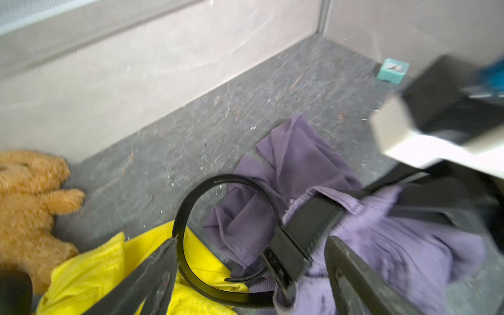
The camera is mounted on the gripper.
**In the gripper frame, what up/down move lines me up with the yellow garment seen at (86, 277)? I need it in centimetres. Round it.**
17 cm down

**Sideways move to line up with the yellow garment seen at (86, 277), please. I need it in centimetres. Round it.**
23 cm to the left

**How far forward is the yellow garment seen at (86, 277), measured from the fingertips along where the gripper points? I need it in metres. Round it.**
~0.08 m

